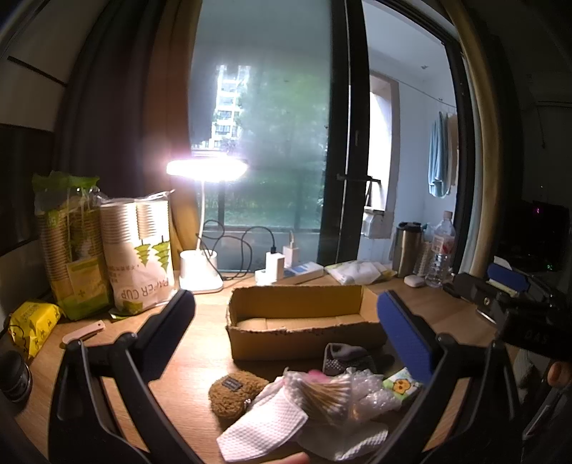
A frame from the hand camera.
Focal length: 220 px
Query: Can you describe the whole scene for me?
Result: A wooden desk stands by a tall window, with a lit lamp and an open cardboard box on it. Packs of paper cups, a plastic bottle and a metal container are set around the back and sides. A pile of mixed items, including white cloth and a brown furry object, lies in front of the box.
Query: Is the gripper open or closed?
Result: The gripper is open.
Query: How far do you reckon the open brown cardboard box at pixel (x=300, y=317) is from the wooden desk at pixel (x=200, y=342)? Reply in plain English.
Result: The open brown cardboard box at pixel (x=300, y=317) and the wooden desk at pixel (x=200, y=342) sit about 19.2 centimeters from each other.
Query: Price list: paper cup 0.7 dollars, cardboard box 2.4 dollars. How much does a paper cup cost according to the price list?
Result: 0.7 dollars
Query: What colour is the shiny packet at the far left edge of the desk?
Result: Yellow
